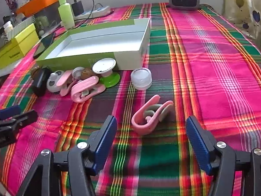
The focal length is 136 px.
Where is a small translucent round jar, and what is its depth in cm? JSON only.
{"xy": [141, 78], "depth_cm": 17.3}
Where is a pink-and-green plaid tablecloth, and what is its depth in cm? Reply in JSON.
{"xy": [217, 73], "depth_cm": 19.0}
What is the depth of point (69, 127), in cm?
14.6
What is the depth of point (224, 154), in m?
0.062
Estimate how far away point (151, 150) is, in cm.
12.2
